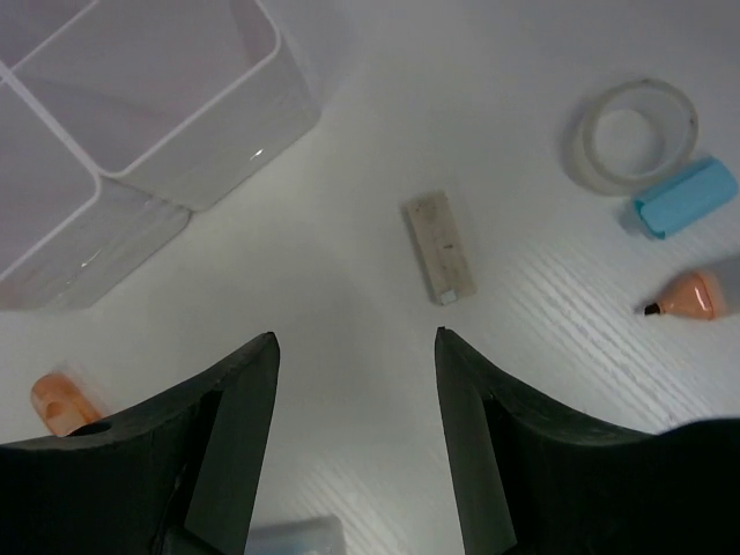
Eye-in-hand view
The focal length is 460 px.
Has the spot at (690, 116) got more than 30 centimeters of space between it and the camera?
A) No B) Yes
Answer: A
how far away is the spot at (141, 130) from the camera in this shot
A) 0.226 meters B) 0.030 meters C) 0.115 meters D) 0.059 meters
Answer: A
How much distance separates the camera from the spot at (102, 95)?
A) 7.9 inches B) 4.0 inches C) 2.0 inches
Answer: A
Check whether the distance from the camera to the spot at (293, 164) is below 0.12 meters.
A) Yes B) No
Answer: B
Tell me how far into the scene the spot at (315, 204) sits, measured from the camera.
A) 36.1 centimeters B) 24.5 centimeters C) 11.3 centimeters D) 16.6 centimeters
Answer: B
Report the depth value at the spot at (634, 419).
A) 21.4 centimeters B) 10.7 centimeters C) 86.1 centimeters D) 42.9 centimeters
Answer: A
